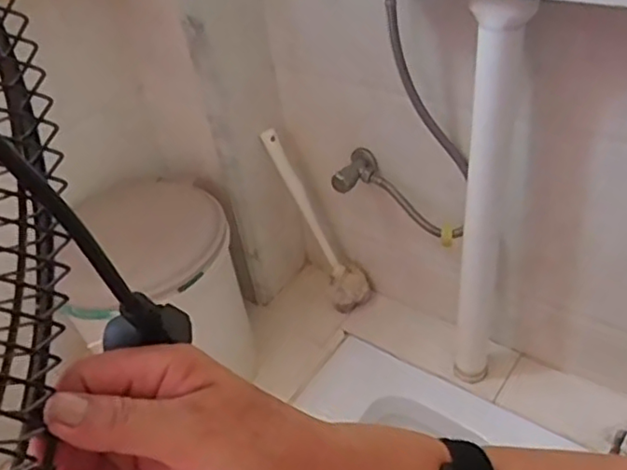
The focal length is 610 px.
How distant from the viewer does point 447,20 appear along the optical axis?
69.7 centimetres

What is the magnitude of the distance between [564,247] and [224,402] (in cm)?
68.6

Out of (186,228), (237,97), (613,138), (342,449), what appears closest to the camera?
(342,449)

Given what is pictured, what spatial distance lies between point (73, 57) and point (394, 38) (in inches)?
23.31

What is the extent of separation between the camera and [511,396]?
93.4 centimetres

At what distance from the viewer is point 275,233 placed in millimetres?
1109

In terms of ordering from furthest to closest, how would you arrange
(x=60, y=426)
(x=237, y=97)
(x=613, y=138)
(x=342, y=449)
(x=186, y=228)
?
(x=237, y=97) → (x=186, y=228) → (x=613, y=138) → (x=342, y=449) → (x=60, y=426)

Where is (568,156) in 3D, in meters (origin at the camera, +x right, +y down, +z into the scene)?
(0.313, -0.097, 0.737)

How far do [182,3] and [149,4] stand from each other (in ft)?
0.190

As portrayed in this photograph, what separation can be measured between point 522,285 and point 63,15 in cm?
84.8

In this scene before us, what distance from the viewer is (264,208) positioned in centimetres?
107.1

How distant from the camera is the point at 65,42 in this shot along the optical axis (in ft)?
3.410

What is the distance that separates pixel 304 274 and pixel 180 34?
52.3cm

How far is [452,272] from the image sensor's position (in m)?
0.988

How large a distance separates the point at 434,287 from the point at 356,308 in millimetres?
159

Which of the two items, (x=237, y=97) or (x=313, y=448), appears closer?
(x=313, y=448)

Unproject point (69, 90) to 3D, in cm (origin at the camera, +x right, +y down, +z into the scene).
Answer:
(-42.6, -25.2, 108.5)

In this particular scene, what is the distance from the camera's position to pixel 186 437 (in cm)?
23.7

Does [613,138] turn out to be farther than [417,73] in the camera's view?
No

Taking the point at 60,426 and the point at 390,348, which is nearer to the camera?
the point at 60,426

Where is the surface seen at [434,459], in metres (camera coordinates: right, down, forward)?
(0.057, 0.105, 0.284)

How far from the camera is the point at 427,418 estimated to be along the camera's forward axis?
0.951m

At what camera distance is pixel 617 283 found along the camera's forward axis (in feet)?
2.648
